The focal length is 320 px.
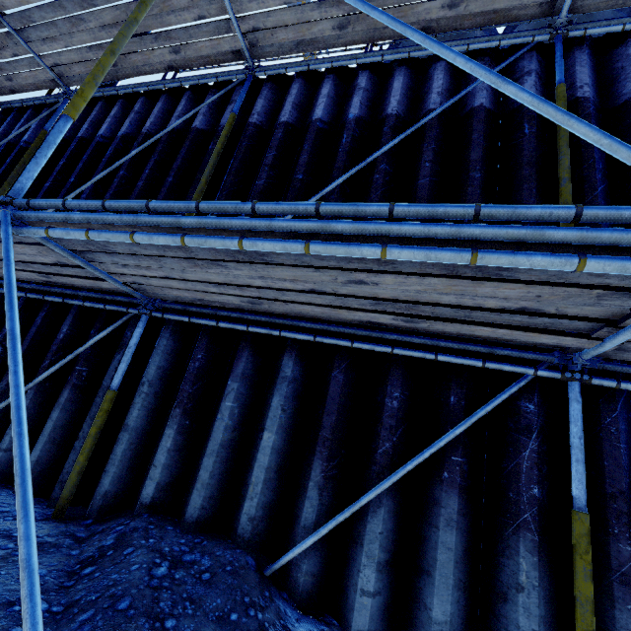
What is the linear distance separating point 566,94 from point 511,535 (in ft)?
13.6

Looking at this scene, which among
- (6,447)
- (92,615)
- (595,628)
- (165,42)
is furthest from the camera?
(165,42)

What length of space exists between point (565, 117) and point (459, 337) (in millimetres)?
1646

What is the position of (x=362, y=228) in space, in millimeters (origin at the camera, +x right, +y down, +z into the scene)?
(210, -392, 1418)

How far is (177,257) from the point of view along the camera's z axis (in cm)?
232

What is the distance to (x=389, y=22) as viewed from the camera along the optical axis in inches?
74.5

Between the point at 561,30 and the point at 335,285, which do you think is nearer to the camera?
the point at 335,285

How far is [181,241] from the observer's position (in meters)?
1.66

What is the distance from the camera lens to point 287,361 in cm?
302

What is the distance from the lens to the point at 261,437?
111 inches

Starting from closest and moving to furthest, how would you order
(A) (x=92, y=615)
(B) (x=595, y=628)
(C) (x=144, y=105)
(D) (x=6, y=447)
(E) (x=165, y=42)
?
(A) (x=92, y=615)
(B) (x=595, y=628)
(D) (x=6, y=447)
(E) (x=165, y=42)
(C) (x=144, y=105)

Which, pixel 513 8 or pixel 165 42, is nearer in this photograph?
pixel 513 8

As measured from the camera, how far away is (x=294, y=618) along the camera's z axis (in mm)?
2141

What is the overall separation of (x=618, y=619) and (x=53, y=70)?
9873 mm

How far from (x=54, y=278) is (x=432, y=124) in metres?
4.70

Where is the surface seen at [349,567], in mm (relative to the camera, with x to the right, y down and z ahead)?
(254, 1879, 2354)

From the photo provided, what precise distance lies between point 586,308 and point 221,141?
14.7 feet

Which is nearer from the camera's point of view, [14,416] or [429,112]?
[14,416]

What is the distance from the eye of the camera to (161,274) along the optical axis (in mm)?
2715

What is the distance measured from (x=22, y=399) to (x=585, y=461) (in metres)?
3.45

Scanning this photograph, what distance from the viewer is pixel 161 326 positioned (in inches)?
147

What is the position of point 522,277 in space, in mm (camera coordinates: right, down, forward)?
(1046, -192, 1598)

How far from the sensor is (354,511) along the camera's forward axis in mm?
2357
